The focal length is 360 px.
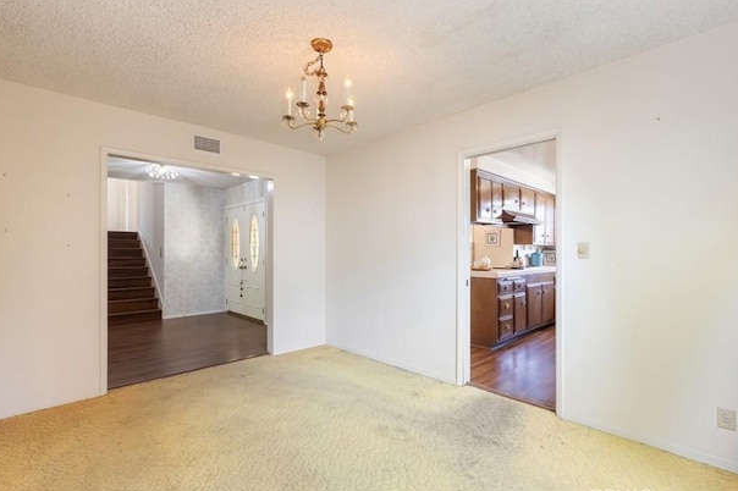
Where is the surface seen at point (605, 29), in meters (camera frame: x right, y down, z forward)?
(1.40, -1.27, 2.11)

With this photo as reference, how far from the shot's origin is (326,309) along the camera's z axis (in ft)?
16.1

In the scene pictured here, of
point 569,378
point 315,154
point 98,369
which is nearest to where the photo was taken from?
point 569,378

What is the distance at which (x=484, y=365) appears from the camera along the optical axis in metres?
3.94

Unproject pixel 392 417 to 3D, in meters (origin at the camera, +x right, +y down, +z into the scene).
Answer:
(0.18, 1.31, 2.74)

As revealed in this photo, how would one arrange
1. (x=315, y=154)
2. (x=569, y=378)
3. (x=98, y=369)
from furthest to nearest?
1. (x=315, y=154)
2. (x=98, y=369)
3. (x=569, y=378)

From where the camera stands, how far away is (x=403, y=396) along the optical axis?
3.13m

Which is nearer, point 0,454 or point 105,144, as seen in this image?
point 0,454

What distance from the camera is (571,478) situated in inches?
78.1

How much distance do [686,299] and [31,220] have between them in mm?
4716

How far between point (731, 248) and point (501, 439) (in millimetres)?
1787

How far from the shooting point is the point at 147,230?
8.09 metres

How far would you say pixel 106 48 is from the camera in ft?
7.74

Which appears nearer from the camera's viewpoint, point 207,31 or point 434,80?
point 207,31

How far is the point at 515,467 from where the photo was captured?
2.09 metres

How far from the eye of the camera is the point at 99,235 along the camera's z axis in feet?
10.6

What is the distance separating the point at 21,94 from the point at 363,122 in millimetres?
2762

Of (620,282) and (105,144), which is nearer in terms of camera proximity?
(620,282)

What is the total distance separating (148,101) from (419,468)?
3550 mm

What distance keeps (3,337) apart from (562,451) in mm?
4086

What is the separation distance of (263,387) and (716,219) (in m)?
3.58

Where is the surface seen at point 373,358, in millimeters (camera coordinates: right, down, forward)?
(53, 1319, 4206)

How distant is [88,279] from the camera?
3186 mm
